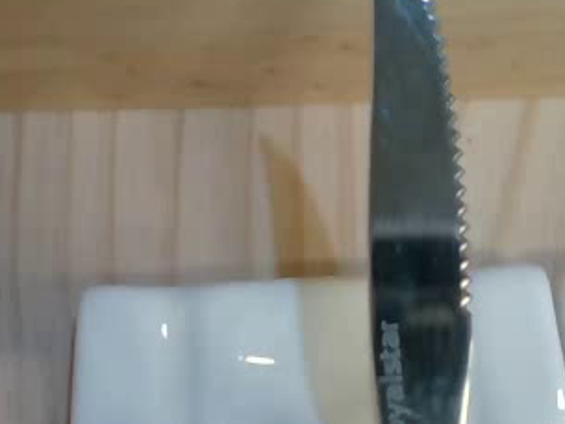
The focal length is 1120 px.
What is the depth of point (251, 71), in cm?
26.5
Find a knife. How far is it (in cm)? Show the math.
Location: (421, 258)
Opposite edges: (369, 194), (462, 192)
Apparent size = sqrt((462 - 369)^2 + (194 - 192)^2) = 93 px
True size ≈ 1.4 cm
Depth = focal length * true size / apparent size = 1120 * 1.4 / 93 = 16.9 cm
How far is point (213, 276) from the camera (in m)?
0.270
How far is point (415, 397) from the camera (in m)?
0.170
